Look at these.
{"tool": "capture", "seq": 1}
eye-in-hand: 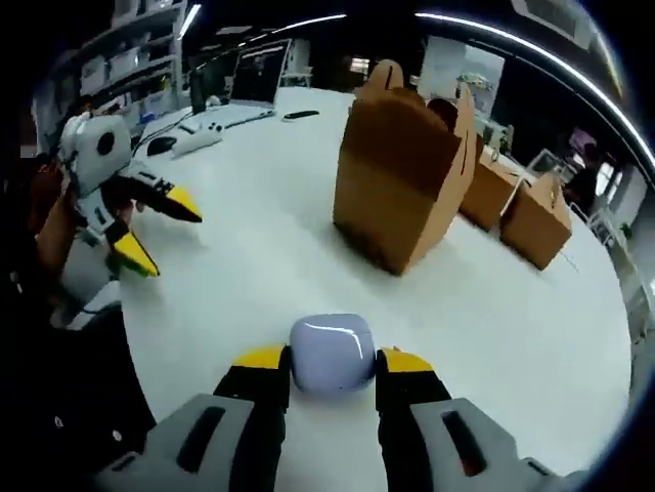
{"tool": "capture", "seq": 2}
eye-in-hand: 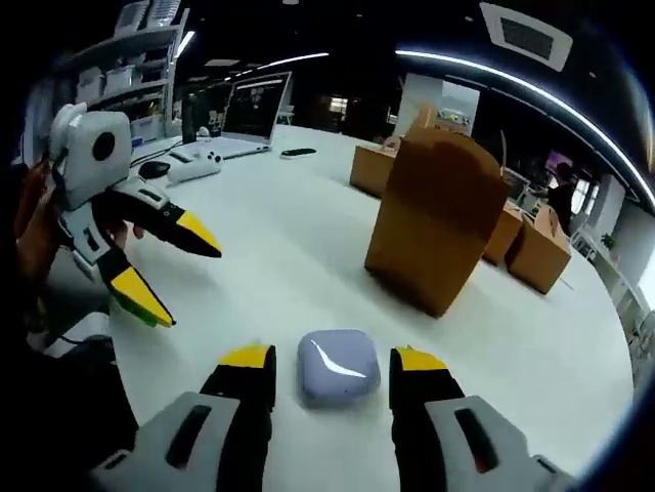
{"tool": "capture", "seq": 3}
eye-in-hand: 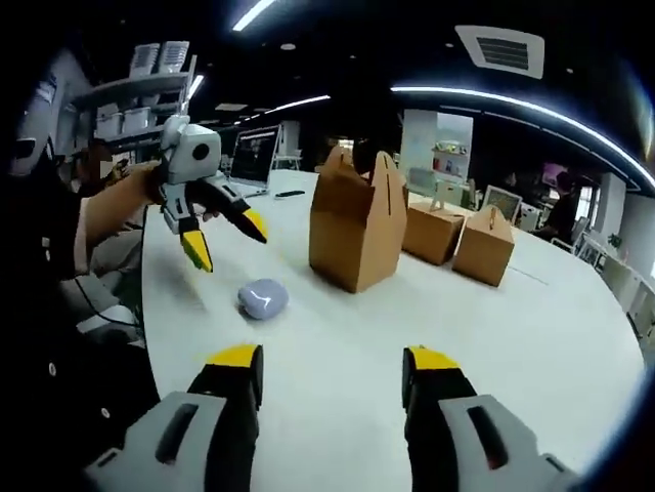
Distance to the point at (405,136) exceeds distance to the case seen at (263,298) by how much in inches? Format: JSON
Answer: {"result_in": 170.2}
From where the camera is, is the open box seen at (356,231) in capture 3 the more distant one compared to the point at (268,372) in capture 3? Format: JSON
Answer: {"result": true}
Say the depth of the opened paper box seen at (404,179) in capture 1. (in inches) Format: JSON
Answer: {"result_in": 5.6}
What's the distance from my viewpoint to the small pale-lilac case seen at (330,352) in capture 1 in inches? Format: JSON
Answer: {"result_in": 4.0}
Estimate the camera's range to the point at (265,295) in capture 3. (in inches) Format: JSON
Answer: {"result_in": 8.4}
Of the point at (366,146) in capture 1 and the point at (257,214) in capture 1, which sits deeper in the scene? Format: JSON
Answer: {"result": "point at (257,214) in capture 1"}
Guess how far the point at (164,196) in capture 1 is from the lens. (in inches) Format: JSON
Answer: {"result_in": 6.6}
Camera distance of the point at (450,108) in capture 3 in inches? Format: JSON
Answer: {"result_in": 143.3}
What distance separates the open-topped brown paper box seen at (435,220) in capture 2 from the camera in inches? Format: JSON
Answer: {"result_in": 5.9}
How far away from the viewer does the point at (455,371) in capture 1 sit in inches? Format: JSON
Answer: {"result_in": 5.1}
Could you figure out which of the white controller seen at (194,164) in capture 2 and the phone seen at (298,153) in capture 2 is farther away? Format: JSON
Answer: {"result": "phone"}
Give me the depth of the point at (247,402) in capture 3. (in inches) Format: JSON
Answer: {"result_in": 2.5}
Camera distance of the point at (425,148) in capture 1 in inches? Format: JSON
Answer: {"result_in": 4.7}
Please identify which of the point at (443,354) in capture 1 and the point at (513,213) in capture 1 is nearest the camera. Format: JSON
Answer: {"result": "point at (443,354) in capture 1"}
